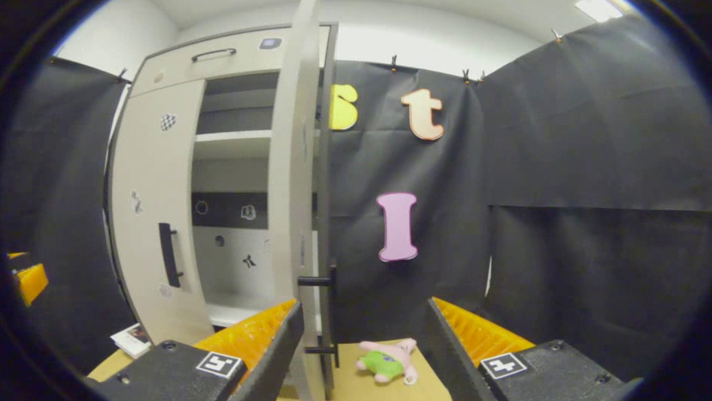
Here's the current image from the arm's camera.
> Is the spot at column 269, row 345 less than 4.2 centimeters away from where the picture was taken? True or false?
false
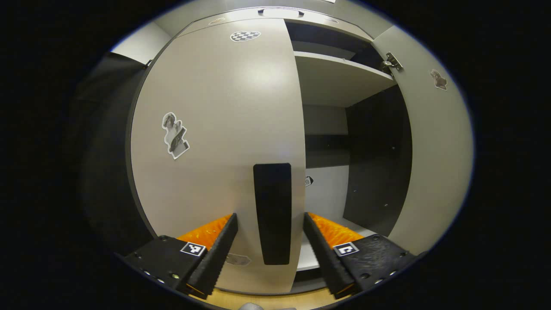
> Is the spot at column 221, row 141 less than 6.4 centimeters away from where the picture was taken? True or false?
false
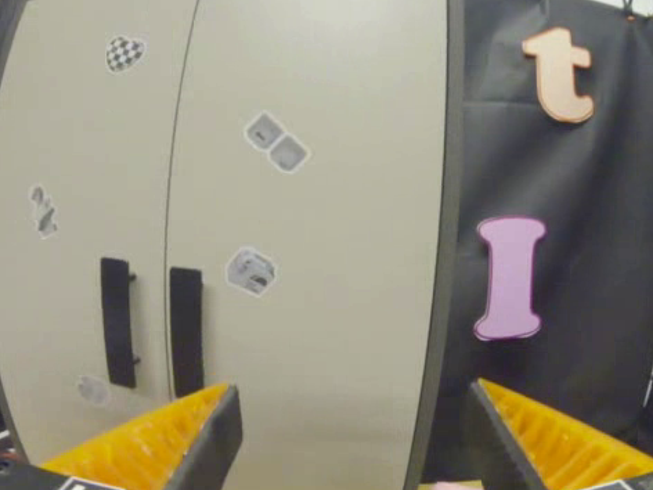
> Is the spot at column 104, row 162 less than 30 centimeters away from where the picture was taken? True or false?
false
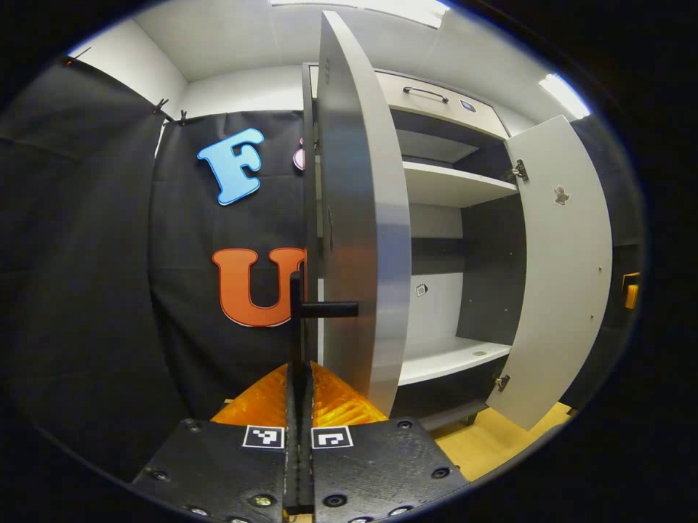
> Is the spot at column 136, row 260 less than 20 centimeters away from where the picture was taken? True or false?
false
